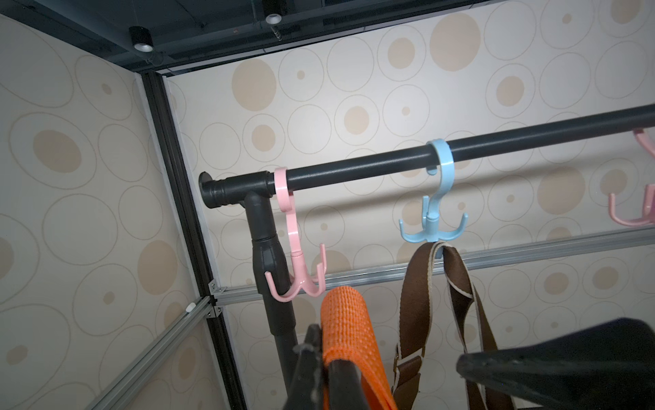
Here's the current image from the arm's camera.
From where this photo was taken, how far away is the spot at pixel 293,85 (inches)?
Answer:
20.4
Could you estimate how far the spot at pixel 454,31 is from the camera (inches)?
Answer:
18.9
Estimate depth: the spot at pixel 460,244. [inches]
Answer:
22.4
